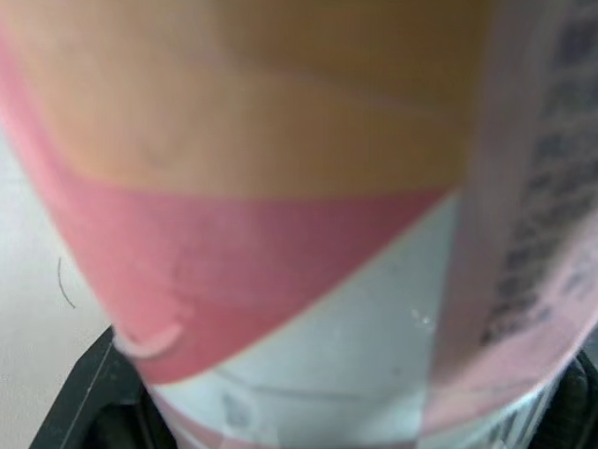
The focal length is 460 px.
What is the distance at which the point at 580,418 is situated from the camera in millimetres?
63

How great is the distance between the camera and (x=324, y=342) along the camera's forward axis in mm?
42

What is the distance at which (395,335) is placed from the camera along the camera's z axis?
0.140ft

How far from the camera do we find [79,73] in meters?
0.046

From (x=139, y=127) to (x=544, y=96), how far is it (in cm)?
4.1

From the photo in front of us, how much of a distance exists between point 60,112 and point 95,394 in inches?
1.53

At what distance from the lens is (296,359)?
0.141ft

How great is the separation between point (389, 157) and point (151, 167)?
0.074ft

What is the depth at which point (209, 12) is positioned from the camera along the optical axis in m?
0.037

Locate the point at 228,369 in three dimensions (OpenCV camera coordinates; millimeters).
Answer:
(-7, 15, 46)

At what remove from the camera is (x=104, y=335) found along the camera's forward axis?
73 mm

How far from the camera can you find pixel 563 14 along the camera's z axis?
0.143 ft

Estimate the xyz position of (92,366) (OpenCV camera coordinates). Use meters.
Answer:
(-0.031, 0.021, 0.069)

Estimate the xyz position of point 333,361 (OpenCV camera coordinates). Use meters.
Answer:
(0.003, 0.013, 0.043)

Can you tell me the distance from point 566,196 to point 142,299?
0.160ft

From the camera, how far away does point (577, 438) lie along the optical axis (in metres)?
0.063

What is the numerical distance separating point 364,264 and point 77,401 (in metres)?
0.048

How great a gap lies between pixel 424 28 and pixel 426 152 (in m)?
0.010
